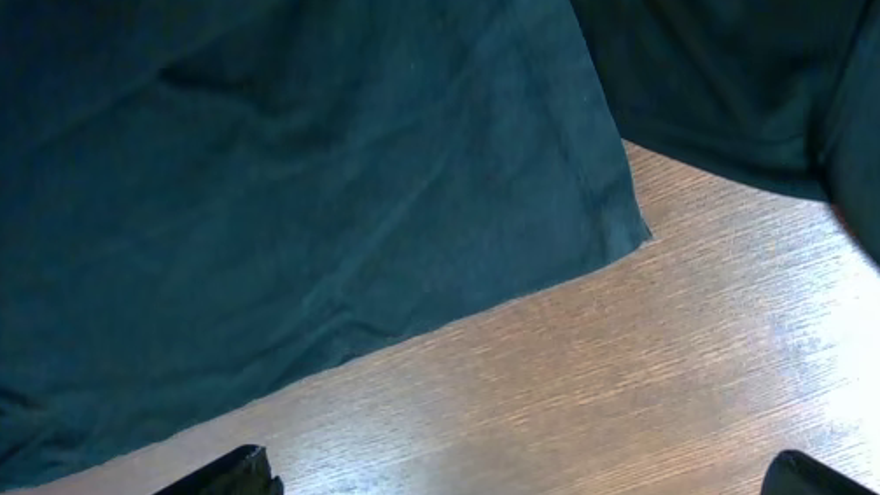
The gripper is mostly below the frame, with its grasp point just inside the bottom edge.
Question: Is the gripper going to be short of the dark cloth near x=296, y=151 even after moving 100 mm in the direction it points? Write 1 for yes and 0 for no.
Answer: 1

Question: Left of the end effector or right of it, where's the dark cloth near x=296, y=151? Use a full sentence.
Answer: The dark cloth near x=296, y=151 is positioned to the gripper's left.

